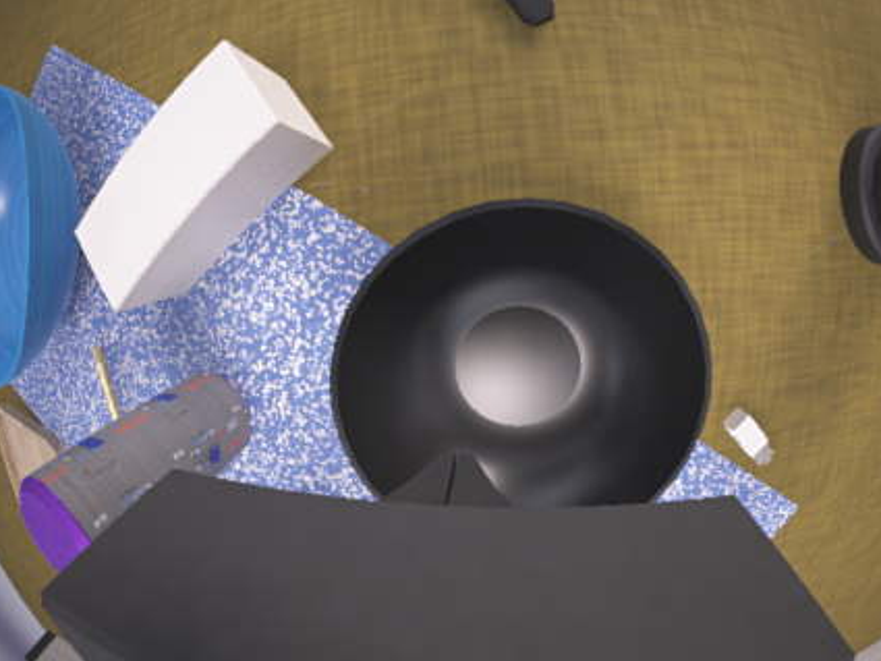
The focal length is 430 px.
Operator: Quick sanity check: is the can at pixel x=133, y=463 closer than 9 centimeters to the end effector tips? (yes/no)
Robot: No
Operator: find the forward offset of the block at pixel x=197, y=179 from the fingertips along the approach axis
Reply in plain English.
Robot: Only counting the approach direction, the block at pixel x=197, y=179 is forward of the fingertip plane by 1.5 centimeters.
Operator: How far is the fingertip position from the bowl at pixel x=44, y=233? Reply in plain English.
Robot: The Euclidean distance from the gripper fingertips to the bowl at pixel x=44, y=233 is 23.2 centimeters.
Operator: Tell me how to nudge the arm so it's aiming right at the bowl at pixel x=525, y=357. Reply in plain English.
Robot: Before approaching the bowl at pixel x=525, y=357, the arm must first move 2.7 centimeters right and 1.5 centimeters up.
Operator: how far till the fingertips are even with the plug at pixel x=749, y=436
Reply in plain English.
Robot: Along where the gripper points, the separation between its tips and the plug at pixel x=749, y=436 is 6.2 centimeters.
